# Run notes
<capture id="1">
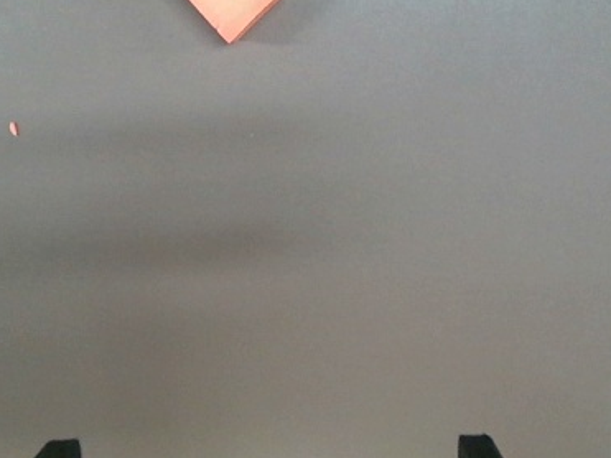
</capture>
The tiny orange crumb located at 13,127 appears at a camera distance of 62.9 centimeters.
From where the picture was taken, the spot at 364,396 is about 70.4 centimeters away.
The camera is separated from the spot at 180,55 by 59.7 centimeters.
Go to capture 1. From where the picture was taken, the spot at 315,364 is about 69.6 centimeters away.
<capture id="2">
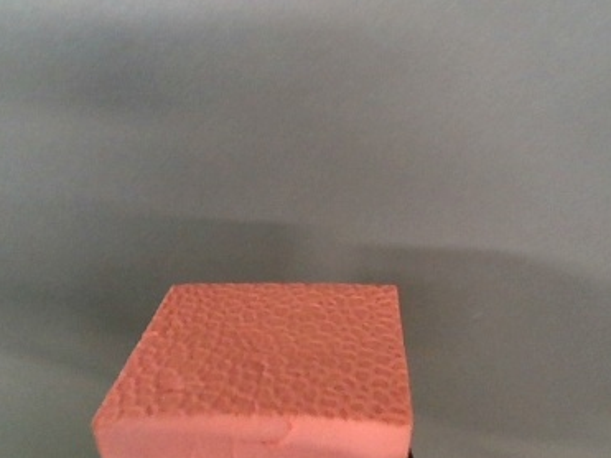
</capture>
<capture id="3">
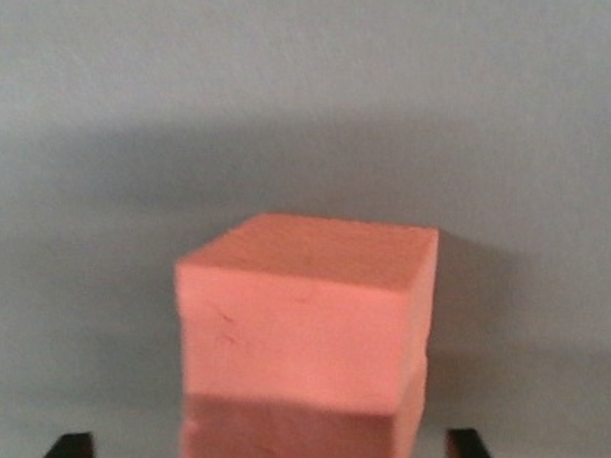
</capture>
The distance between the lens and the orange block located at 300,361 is 14.9 centimeters.
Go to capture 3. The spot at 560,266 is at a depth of 19.5 centimeters.
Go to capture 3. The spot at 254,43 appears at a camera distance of 20.2 centimeters.
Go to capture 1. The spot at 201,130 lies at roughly 61.9 centimeters from the camera.
